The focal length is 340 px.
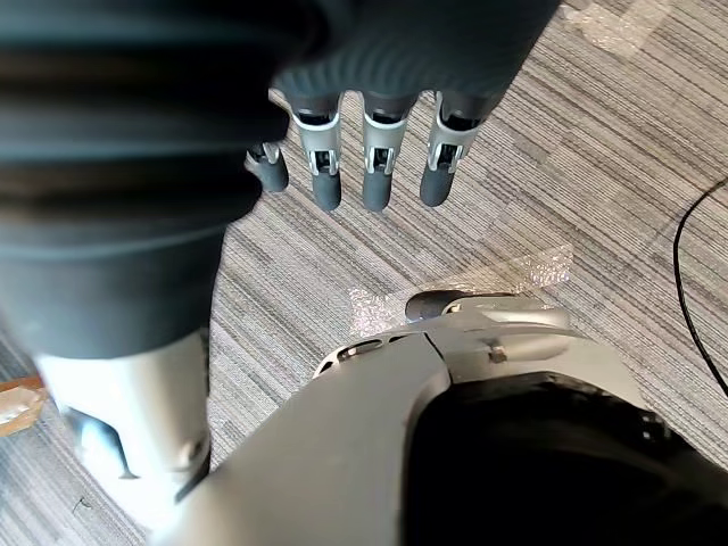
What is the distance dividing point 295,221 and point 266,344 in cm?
22.5

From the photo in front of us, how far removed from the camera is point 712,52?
0.48 meters

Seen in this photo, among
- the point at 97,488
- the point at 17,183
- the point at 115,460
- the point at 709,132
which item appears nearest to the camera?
the point at 17,183

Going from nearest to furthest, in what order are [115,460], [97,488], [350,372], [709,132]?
[115,460] < [350,372] < [709,132] < [97,488]

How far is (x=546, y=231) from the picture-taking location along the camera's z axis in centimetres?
52.6

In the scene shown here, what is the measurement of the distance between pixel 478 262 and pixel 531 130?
0.21 m

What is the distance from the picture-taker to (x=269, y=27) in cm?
4.7

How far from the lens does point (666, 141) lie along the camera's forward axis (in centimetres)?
49.4

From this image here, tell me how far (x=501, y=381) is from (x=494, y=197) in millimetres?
462

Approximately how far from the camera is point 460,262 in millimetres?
551

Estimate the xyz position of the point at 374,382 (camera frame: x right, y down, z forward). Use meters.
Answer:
(0.007, 0.034, 0.120)

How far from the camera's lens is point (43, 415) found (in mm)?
706

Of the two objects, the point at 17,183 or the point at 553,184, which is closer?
the point at 17,183

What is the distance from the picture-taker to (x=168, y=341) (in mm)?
68

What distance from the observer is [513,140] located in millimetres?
530

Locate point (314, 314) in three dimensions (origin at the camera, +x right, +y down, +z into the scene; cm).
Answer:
(-7.0, 4.9, 59.8)

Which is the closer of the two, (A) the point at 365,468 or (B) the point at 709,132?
(A) the point at 365,468

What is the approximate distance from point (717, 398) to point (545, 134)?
46.4cm

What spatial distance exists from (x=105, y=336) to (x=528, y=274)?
0.57m

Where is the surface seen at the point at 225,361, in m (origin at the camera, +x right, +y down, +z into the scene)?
(-0.237, 0.138, 0.633)

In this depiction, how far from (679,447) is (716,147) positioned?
2.015 feet

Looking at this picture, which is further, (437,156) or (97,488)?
(97,488)

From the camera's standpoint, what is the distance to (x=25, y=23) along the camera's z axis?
4.0 centimetres
